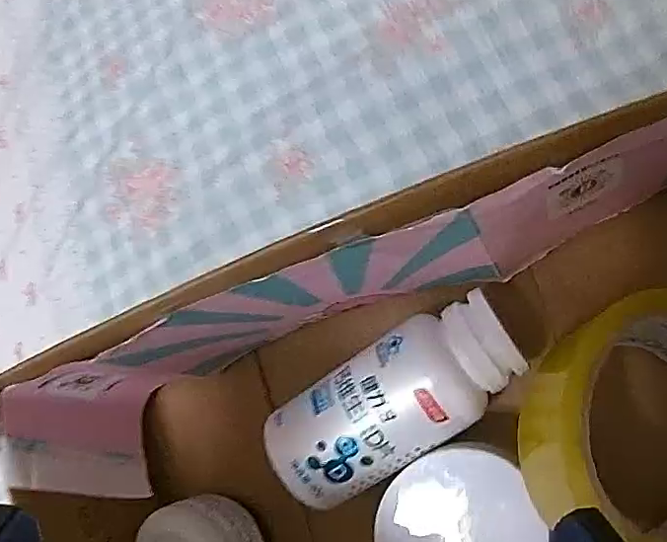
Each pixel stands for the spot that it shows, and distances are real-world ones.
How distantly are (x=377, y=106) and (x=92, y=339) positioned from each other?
16.2cm

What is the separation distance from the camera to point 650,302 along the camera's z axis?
180 mm

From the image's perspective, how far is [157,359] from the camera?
0.24m

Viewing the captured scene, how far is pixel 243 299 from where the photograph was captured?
8.09 inches

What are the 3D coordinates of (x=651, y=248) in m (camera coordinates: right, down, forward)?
(0.126, -0.012, 0.218)

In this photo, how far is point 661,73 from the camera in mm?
228

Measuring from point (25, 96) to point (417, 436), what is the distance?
13.78 inches

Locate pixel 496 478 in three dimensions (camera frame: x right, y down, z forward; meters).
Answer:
(0.059, 0.072, 0.200)

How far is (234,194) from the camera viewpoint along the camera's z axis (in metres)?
0.30

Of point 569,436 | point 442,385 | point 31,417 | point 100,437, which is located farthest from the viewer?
point 100,437

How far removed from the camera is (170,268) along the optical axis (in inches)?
12.16

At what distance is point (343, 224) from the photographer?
17.6cm

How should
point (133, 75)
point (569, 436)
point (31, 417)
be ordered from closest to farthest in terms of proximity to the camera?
point (569, 436)
point (31, 417)
point (133, 75)

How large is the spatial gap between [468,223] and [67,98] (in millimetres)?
294

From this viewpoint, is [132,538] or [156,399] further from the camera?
[156,399]

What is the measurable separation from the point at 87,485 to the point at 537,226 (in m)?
0.22

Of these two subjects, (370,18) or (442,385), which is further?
(370,18)

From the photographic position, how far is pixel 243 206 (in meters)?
0.29

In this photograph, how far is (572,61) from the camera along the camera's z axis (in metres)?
0.24

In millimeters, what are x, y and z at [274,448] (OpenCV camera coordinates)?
(-23, 69, 230)

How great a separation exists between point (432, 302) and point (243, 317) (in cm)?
7.9

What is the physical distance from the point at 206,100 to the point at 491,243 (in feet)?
0.61

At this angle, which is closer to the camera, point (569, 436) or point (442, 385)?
point (569, 436)
